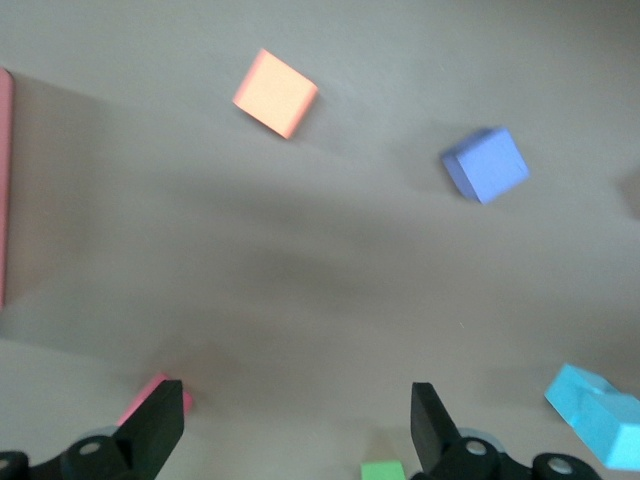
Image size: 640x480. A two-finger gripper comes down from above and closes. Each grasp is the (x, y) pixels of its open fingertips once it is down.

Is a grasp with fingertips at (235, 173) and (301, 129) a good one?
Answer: No

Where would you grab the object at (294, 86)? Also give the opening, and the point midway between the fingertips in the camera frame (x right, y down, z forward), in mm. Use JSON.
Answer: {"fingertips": [[244, 75], [310, 119]], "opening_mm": 81, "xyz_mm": [-47, -155, 408]}

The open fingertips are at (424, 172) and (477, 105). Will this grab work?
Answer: No

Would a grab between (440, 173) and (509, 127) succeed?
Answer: Yes

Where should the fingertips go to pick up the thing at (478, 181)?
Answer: [[463, 130], [498, 196]]

